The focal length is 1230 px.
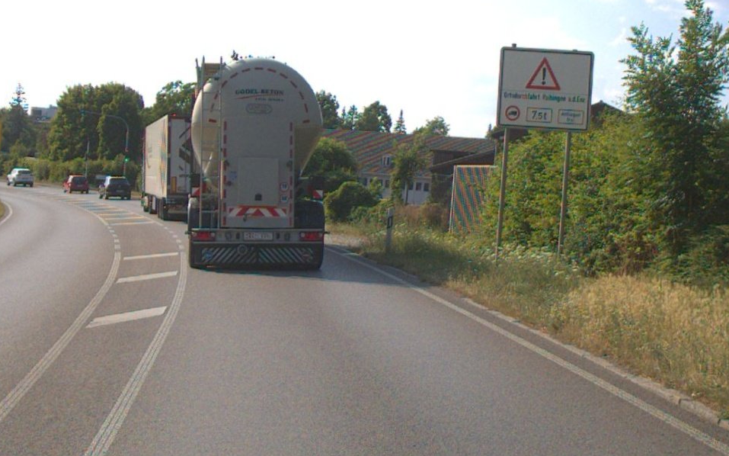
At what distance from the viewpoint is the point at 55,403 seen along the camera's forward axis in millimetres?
8739

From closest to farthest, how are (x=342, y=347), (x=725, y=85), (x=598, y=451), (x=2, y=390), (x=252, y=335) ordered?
(x=598, y=451)
(x=2, y=390)
(x=342, y=347)
(x=252, y=335)
(x=725, y=85)

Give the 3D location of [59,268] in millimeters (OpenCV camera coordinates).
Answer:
(-5692, 710, 22890)

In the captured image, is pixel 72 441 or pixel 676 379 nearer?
pixel 72 441

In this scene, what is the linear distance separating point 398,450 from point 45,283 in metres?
12.9

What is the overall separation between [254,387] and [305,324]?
14.6 feet

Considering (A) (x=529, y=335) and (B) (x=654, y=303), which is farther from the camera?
(A) (x=529, y=335)

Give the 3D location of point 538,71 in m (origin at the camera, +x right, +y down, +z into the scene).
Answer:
(2.83, -2.44, 20.01)

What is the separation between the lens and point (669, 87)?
66.6 ft

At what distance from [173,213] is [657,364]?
38.1 meters

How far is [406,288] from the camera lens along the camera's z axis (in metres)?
19.1

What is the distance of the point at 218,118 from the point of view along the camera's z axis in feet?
73.3

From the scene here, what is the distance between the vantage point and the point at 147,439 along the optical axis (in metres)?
7.56

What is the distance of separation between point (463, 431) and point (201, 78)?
15873mm

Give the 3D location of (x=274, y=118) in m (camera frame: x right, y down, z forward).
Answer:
(-1.65, -1.91, 22.50)

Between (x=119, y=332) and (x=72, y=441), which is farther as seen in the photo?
(x=119, y=332)

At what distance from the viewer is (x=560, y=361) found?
11.3 metres

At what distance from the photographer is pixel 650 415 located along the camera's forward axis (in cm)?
860

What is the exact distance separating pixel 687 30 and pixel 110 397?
13.9 m

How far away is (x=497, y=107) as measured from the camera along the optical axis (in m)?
19.8

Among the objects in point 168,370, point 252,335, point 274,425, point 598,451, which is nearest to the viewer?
point 598,451

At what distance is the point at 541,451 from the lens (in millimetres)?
7420

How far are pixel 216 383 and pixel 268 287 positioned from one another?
9.35m
